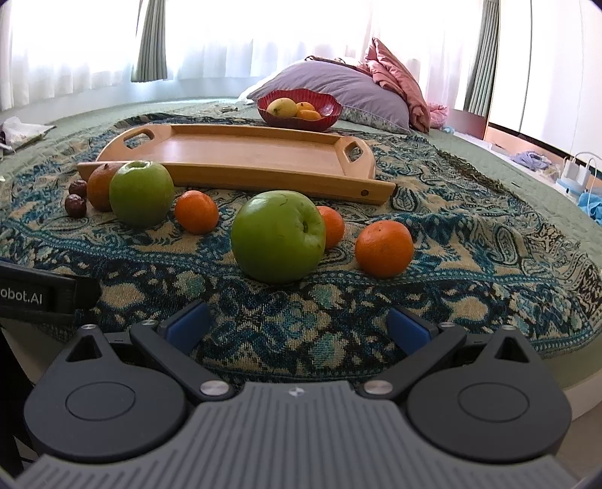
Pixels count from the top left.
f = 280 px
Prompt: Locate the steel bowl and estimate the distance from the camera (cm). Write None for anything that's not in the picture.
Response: None

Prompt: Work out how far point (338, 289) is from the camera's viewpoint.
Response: About 16.3 centimetres from the camera.

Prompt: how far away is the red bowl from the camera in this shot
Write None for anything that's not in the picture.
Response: Maybe 67.3 centimetres.

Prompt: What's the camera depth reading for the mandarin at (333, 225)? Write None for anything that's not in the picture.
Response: Looks like 19.6 centimetres.

